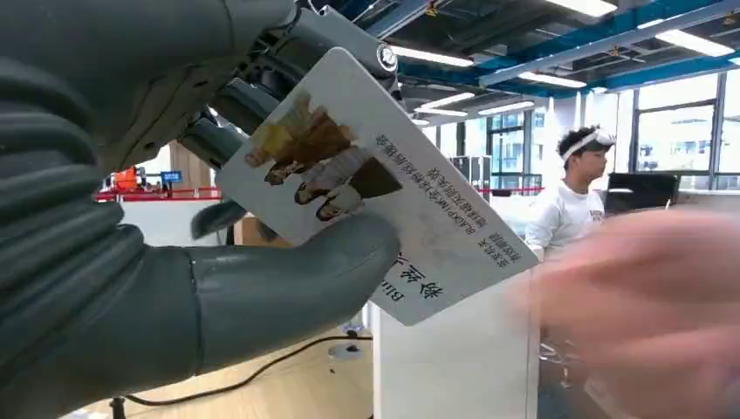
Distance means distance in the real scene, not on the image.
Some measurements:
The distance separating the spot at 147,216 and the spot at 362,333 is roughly 93.4 cm.
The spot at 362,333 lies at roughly 73.8 cm from the camera.
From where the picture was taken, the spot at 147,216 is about 125.4 cm away.
